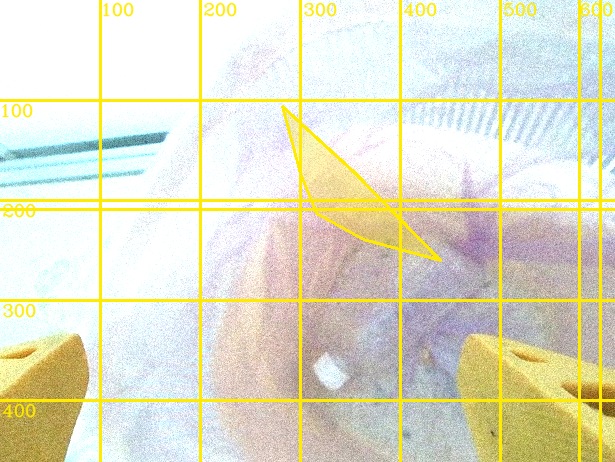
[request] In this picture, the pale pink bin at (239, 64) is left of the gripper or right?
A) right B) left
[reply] B)
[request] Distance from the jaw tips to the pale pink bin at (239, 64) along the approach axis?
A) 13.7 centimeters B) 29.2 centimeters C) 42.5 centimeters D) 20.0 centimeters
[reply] A)
